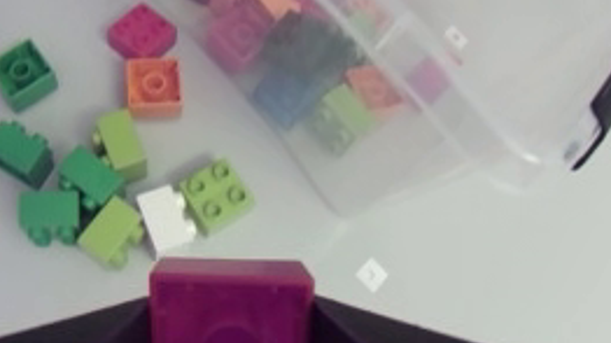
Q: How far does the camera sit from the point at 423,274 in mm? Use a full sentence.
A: The estimated depth of the point at 423,274 from the camera is 324 millimetres.
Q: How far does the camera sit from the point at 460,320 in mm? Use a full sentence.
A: The estimated depth of the point at 460,320 from the camera is 321 millimetres.
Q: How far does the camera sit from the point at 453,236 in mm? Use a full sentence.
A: The estimated depth of the point at 453,236 from the camera is 340 millimetres.
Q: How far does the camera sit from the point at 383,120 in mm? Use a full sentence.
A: The estimated depth of the point at 383,120 from the camera is 216 millimetres.
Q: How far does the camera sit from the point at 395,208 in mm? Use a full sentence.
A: The estimated depth of the point at 395,208 from the camera is 335 millimetres.
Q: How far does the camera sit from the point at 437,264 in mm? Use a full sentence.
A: The estimated depth of the point at 437,264 from the camera is 330 millimetres.
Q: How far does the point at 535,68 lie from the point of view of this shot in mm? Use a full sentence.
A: In camera coordinates, the point at 535,68 has a depth of 312 millimetres.
